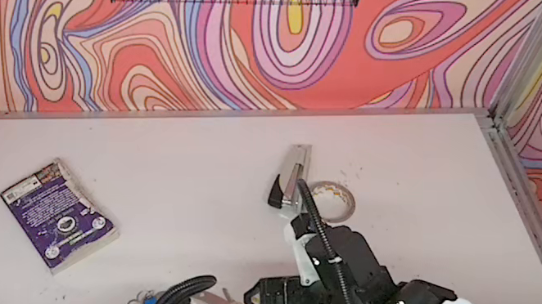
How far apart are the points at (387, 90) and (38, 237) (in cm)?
77.0
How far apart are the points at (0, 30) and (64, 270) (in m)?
0.471
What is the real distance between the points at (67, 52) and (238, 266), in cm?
53.6
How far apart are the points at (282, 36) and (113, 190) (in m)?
0.440
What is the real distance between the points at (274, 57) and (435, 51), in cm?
31.7
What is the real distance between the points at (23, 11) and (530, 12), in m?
0.936
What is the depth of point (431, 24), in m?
1.140
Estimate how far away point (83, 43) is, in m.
1.155
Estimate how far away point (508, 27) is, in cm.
114.7
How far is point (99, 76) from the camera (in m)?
1.214
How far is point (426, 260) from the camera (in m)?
1.023
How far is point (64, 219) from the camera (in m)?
1.037
